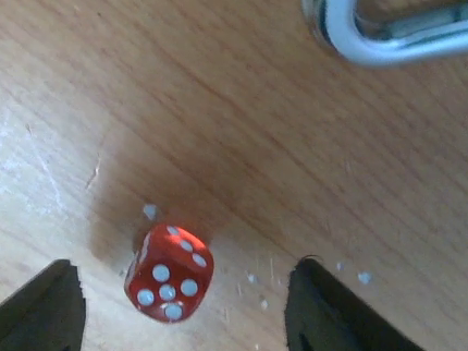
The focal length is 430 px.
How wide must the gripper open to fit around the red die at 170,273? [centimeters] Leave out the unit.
1.7
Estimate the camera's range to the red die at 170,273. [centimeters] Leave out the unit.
9.2
